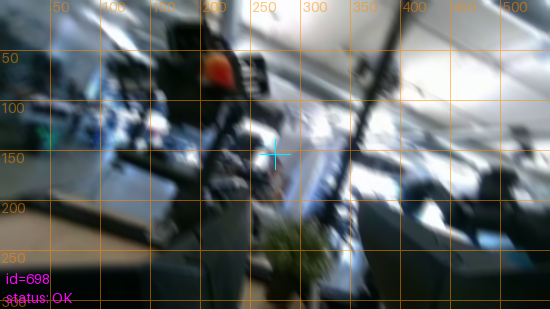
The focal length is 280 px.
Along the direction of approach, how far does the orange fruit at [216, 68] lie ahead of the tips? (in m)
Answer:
0.190 meters
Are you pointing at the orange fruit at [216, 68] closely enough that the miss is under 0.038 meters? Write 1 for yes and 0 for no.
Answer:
0
